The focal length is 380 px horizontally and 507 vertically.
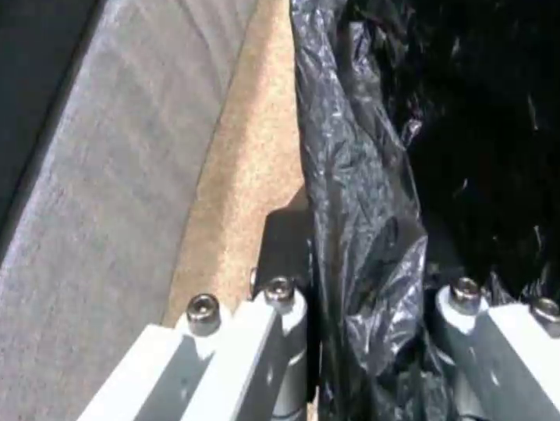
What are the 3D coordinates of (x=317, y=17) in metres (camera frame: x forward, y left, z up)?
(0.120, -0.012, 0.046)

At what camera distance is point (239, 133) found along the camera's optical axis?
1.563 ft

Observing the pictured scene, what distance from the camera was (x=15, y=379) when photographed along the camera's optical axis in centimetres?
26.6

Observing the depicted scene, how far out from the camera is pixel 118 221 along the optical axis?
0.341 m

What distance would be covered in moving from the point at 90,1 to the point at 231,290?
0.768ft

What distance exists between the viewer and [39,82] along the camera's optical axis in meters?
0.267

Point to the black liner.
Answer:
(355,186)

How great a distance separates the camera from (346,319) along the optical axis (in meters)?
0.096

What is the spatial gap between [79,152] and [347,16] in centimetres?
24.8

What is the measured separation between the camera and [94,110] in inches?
12.19

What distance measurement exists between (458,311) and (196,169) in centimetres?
38.1

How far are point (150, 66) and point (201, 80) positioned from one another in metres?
0.083

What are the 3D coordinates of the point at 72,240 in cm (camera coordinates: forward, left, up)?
(29.9, 15.5, -1.7)

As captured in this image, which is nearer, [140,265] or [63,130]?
[63,130]

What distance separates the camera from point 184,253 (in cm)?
44.0

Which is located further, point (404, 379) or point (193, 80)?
point (193, 80)

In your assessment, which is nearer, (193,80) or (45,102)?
(45,102)

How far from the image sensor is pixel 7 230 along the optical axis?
0.256 m
